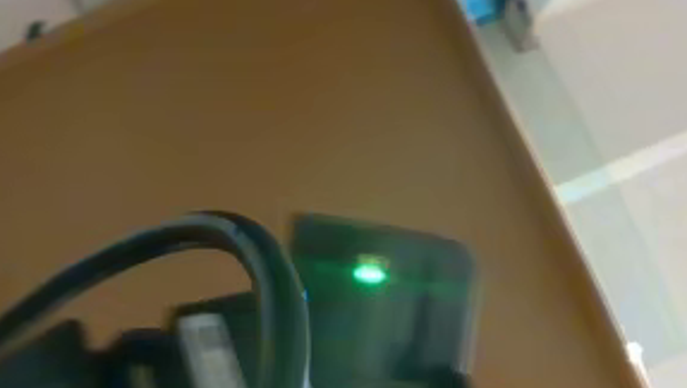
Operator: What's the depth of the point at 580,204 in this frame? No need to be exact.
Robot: About 207 centimeters
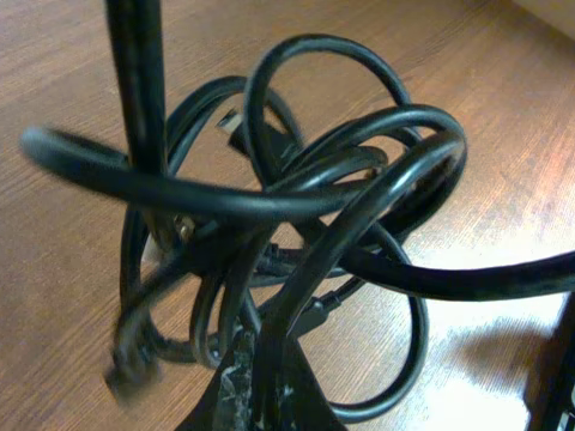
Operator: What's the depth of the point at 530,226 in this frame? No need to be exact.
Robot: About 48 centimeters
